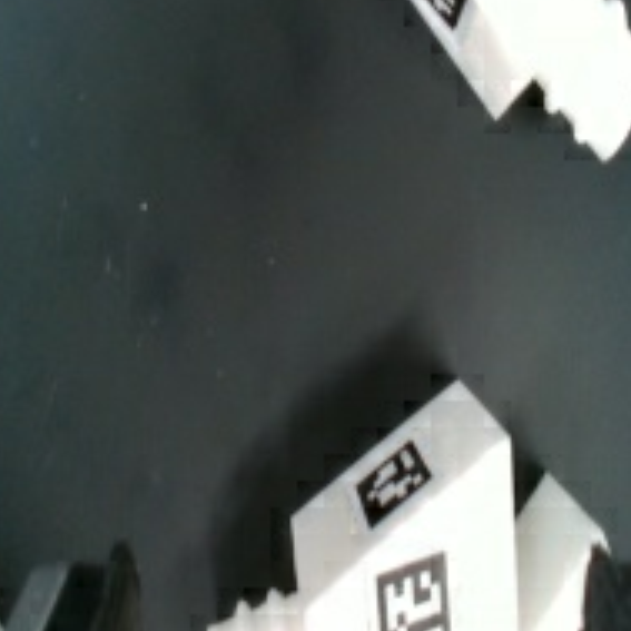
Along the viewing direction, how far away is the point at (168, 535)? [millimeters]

169 mm

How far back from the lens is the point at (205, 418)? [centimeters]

16.7 cm

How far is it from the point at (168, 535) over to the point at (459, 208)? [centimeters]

11.0 cm

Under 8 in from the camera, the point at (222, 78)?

yes

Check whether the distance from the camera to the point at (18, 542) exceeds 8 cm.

yes

